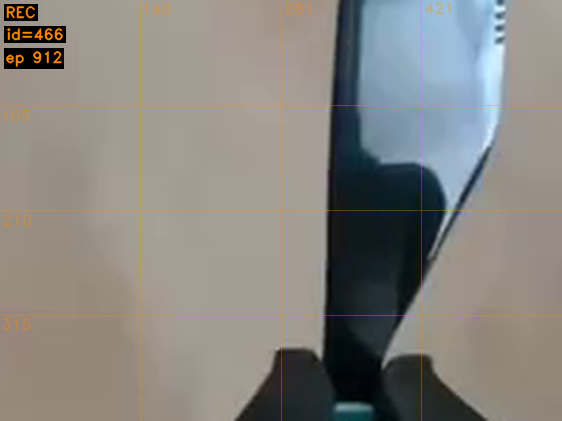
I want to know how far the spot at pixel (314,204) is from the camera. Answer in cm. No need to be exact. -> 33
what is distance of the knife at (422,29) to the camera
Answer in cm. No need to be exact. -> 9
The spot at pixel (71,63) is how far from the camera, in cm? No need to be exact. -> 35
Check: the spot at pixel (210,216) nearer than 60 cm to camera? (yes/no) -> Yes.
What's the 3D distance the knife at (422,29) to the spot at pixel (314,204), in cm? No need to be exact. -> 24
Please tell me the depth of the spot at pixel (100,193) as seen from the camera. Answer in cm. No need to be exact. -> 32
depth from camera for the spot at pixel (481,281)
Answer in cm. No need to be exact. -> 33
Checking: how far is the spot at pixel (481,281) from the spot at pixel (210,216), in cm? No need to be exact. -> 10
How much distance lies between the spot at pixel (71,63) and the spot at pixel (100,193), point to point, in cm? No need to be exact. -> 6
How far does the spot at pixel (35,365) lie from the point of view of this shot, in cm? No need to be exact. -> 28
